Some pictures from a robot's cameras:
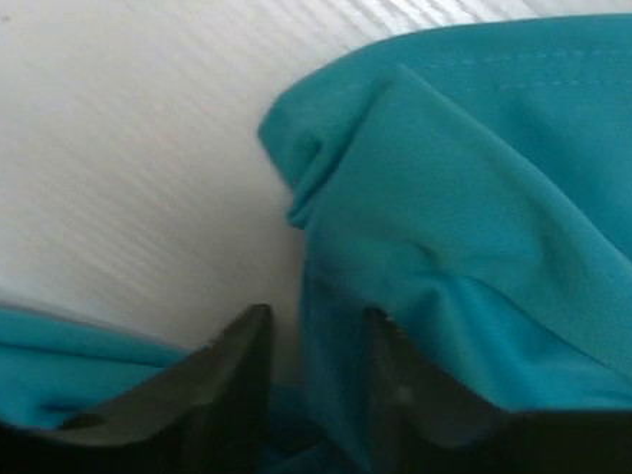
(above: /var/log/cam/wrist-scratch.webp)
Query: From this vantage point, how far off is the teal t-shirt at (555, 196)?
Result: Around 0.133 m.
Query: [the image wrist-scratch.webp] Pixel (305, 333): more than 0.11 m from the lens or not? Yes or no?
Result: Yes.
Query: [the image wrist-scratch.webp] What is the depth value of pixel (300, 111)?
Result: Around 0.136 m.
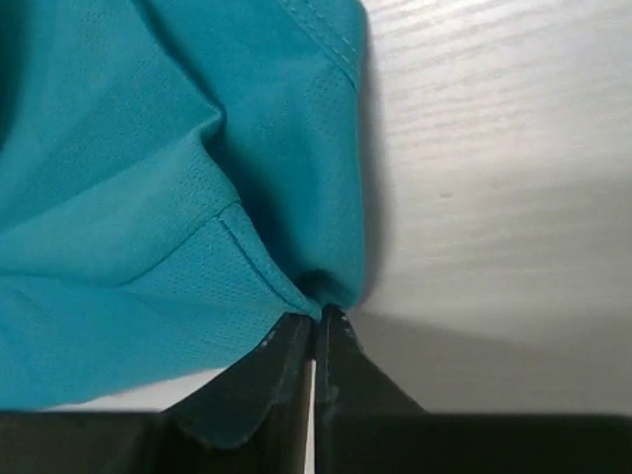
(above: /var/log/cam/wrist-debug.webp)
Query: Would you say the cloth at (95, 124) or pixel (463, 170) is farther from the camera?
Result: The cloth at (95, 124).
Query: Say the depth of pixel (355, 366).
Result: Around 0.099 m.
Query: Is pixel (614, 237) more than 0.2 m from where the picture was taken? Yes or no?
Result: No.
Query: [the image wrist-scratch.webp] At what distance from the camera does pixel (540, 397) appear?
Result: Around 0.145 m.
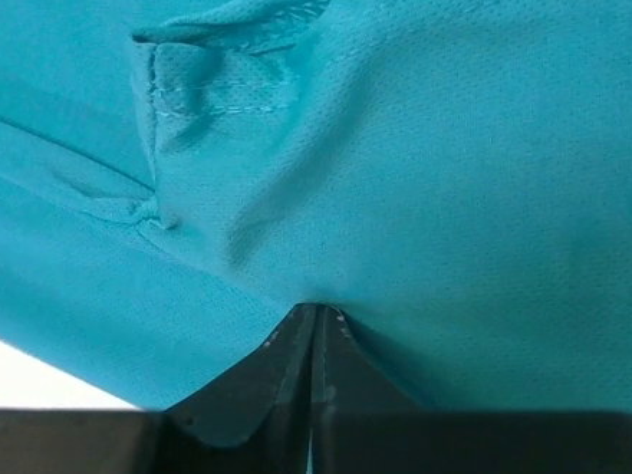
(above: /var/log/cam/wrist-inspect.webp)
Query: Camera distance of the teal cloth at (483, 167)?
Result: Around 0.118 m.
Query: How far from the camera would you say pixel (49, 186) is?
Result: Around 0.176 m.
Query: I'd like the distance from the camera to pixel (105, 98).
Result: Around 0.165 m.
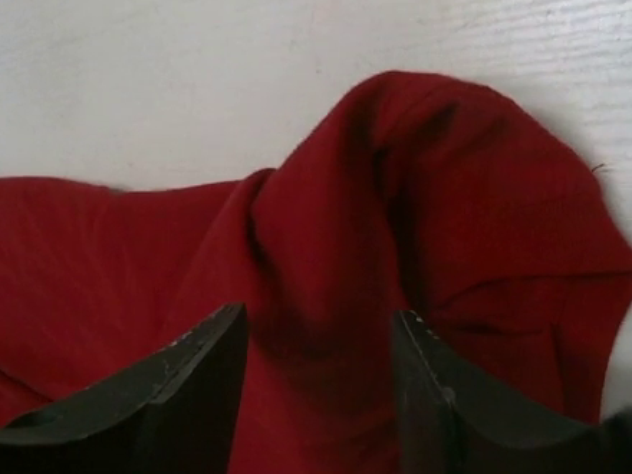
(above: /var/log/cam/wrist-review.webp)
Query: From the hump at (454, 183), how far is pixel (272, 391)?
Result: Around 0.085 m.
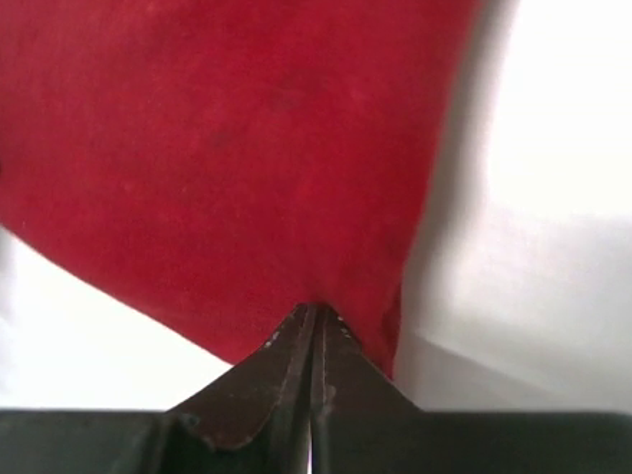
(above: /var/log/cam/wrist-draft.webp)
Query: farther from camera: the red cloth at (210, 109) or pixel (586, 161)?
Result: The red cloth at (210, 109).
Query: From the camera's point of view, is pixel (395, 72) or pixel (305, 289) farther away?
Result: Pixel (305, 289).
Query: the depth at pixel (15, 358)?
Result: Around 0.307 m.
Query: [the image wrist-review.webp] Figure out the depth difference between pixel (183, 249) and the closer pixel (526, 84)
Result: Around 0.085 m.
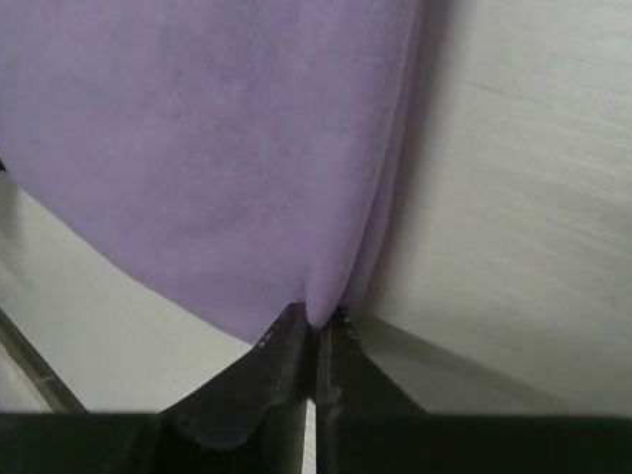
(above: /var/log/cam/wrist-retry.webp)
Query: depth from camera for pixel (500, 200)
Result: Around 0.108 m.
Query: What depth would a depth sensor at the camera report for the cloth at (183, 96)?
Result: Around 0.171 m.
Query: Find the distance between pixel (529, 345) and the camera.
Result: Around 0.110 m.
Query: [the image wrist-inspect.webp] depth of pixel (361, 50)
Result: Around 0.117 m.
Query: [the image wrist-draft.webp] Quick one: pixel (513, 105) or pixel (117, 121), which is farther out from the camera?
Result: Pixel (117, 121).
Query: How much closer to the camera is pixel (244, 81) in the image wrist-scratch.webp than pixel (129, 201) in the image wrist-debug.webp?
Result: 0.032 m.
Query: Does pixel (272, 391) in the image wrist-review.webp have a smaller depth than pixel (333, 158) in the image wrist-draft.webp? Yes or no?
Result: No.
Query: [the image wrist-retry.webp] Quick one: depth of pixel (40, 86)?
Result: Around 0.250 m.
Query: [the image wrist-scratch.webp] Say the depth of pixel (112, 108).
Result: Around 0.139 m.
